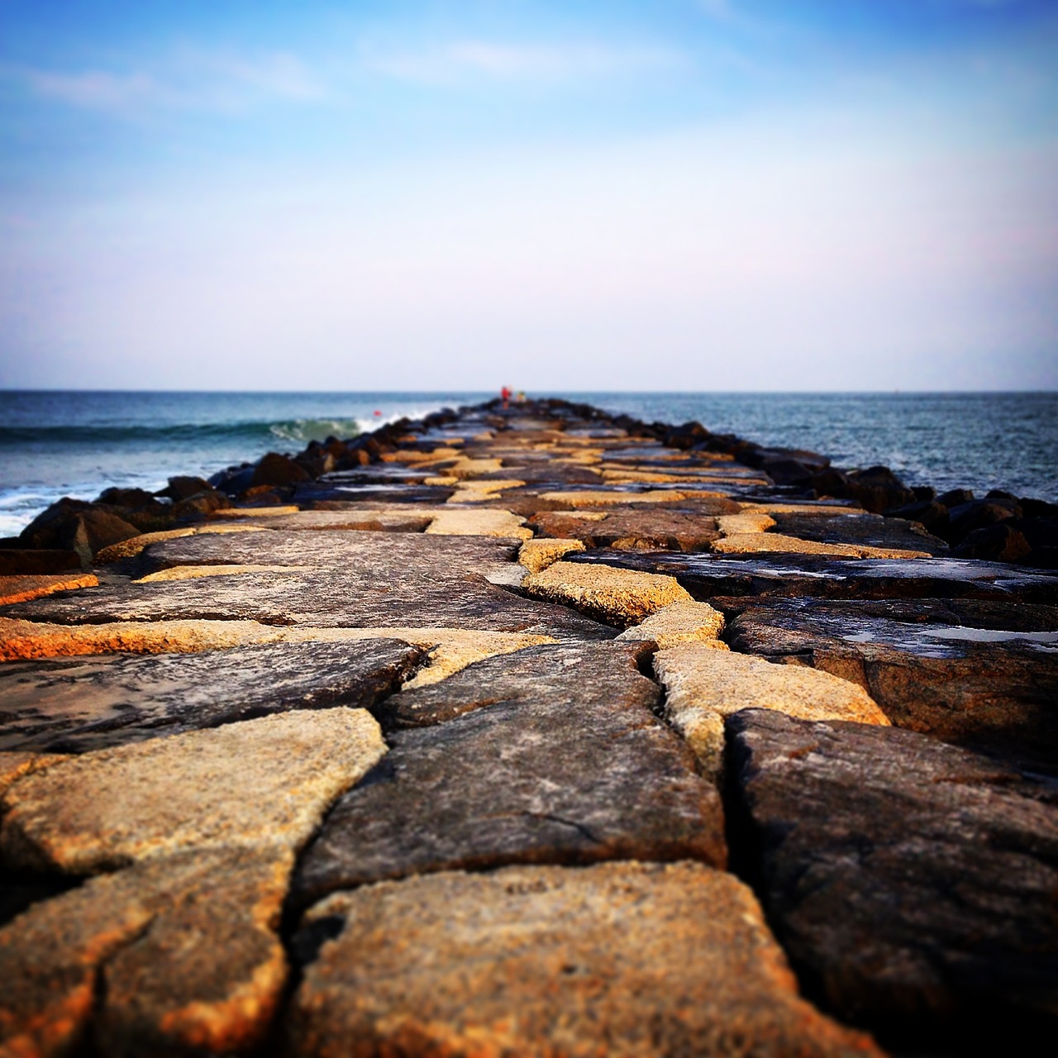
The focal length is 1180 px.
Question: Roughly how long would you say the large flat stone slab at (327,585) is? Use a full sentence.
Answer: From one end to the other, the large flat stone slab at (327,585) is roughly 205 centimeters.

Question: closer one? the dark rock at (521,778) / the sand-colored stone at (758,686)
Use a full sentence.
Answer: Depth-wise, of the dark rock at (521,778) and the sand-colored stone at (758,686), the nearer is the dark rock.

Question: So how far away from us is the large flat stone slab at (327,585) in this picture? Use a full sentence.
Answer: In camera coordinates, the large flat stone slab at (327,585) has a depth of 407 centimeters.

